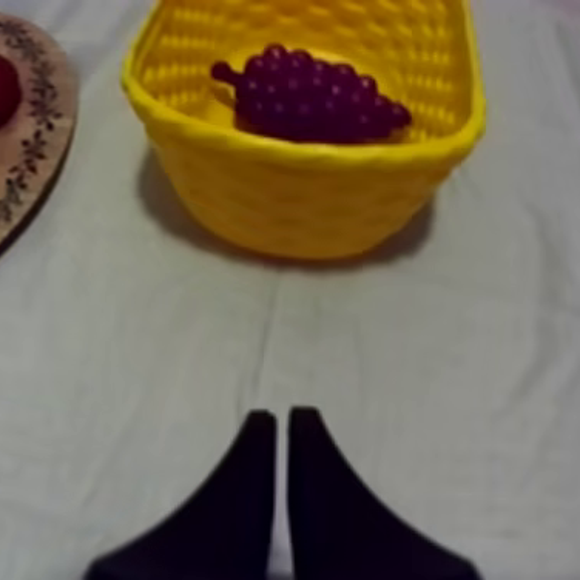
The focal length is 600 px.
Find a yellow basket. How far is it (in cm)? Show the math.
Position in the image: (307, 202)
Endpoints: (147, 129), (482, 129)
Apparent span = 482 - 147 = 335 px
True span ≈ 15.4 cm
Distance from the camera = focal length * true span / apparent span = 600 * 15.4 / 335 = 27.6 cm
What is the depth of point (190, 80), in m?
0.359
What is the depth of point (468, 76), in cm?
29.6
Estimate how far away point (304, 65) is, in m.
0.362
